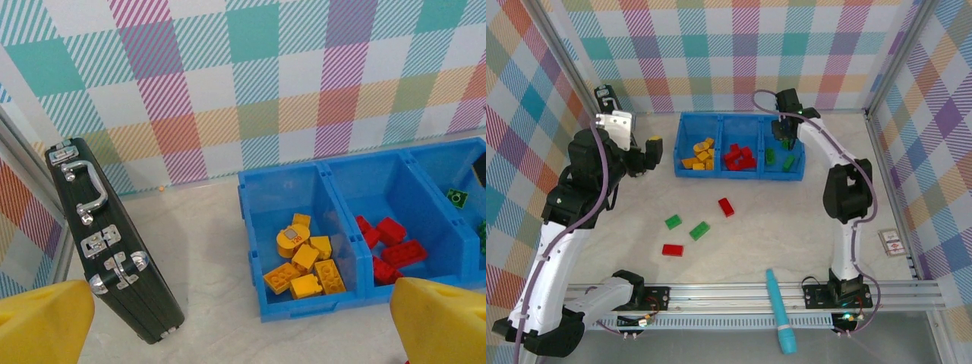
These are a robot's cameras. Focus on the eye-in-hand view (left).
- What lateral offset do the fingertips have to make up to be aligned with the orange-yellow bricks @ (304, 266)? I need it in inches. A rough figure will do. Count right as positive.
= +4
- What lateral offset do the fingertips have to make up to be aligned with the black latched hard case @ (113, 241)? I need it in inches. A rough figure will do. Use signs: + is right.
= -5
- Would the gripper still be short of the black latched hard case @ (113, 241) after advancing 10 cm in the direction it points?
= yes
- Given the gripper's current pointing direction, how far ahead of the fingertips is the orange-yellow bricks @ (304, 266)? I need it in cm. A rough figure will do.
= 31
